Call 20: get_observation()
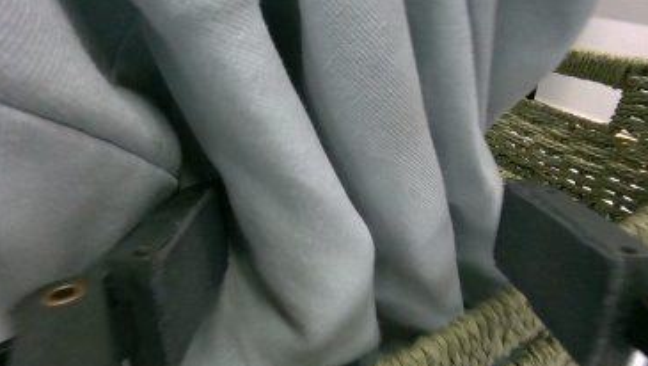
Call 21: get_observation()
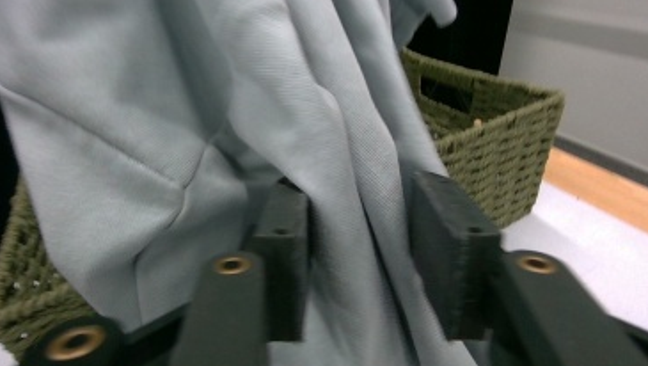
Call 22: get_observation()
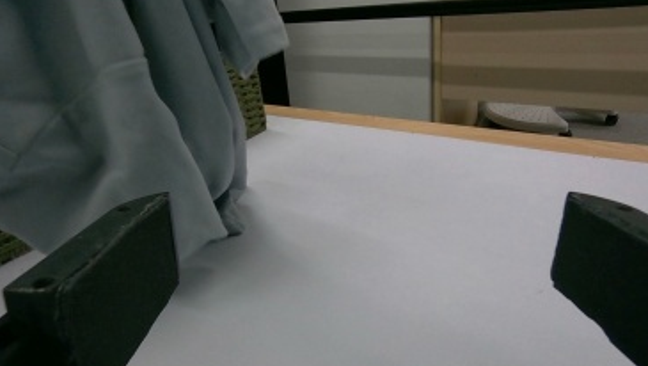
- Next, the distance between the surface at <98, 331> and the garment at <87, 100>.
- Taking depth into account, the surface at <98, 331> and the garment at <87, 100> are 20.4 centimeters apart.
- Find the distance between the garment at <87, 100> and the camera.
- The garment at <87, 100> sits 22.8 centimeters from the camera.
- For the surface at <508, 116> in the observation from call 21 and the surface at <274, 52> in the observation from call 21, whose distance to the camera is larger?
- Of the surface at <508, 116> in the observation from call 21 and the surface at <274, 52> in the observation from call 21, the more remote from the camera is the surface at <508, 116> in the observation from call 21.
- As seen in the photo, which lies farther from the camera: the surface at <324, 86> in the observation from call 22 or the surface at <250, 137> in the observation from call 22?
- Between the surface at <324, 86> in the observation from call 22 and the surface at <250, 137> in the observation from call 22, the one lying at greater depth is the surface at <324, 86> in the observation from call 22.
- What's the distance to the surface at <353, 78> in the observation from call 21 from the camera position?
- The distance between the lens and the surface at <353, 78> in the observation from call 21 is 9.4 centimeters.
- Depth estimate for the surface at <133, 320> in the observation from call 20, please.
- The surface at <133, 320> in the observation from call 20 lies at roughly 6.6 centimeters from the camera.
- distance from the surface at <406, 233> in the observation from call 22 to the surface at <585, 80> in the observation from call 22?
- Going straight from the surface at <406, 233> in the observation from call 22 to the surface at <585, 80> in the observation from call 22 covers 130.6 centimeters.
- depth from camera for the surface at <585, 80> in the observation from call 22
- The distance between the lens and the surface at <585, 80> in the observation from call 22 is 126.7 centimeters.
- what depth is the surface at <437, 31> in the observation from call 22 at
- The surface at <437, 31> in the observation from call 22 lies at roughly 145.5 centimeters from the camera.
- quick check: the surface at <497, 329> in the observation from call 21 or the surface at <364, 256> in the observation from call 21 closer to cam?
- Between the surface at <497, 329> in the observation from call 21 and the surface at <364, 256> in the observation from call 21, the one more in the foreground is the surface at <497, 329> in the observation from call 21.
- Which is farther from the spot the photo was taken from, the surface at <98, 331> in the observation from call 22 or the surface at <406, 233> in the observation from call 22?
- Between the surface at <406, 233> in the observation from call 22 and the surface at <98, 331> in the observation from call 22, the one that lies farther from the camera is the surface at <406, 233> in the observation from call 22.
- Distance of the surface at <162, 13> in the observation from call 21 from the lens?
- The camera sees the surface at <162, 13> in the observation from call 21 at a depth of 9.9 centimeters.
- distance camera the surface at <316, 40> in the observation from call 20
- The surface at <316, 40> in the observation from call 20 sits 8.6 centimeters from the camera.
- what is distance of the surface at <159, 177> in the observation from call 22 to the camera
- The surface at <159, 177> in the observation from call 22 lies at roughly 24.4 centimeters from the camera.
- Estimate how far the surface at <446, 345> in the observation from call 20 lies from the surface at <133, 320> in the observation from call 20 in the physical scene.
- Taking depth into account, the surface at <133, 320> in the observation from call 20 and the surface at <446, 345> in the observation from call 20 are 7.2 centimeters apart.
